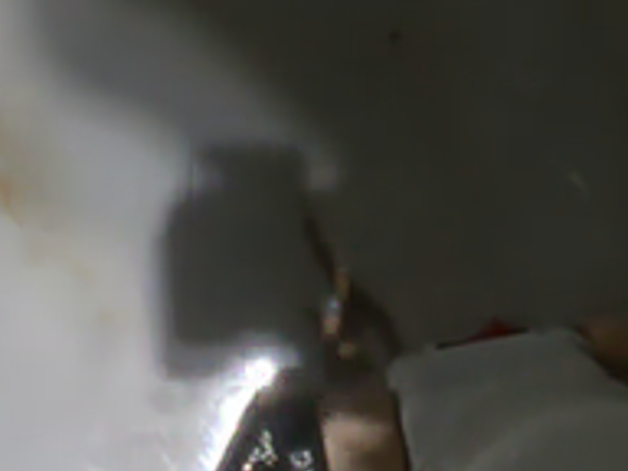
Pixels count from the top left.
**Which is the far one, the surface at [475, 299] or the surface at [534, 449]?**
The surface at [475, 299]

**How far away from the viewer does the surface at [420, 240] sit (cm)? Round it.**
31 cm

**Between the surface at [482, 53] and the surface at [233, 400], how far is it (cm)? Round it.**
9 cm

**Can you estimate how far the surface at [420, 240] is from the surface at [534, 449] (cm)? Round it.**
11 cm

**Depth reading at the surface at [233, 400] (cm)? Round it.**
31 cm

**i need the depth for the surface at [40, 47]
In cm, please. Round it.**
31 cm

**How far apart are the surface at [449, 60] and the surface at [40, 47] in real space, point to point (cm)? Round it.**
8 cm

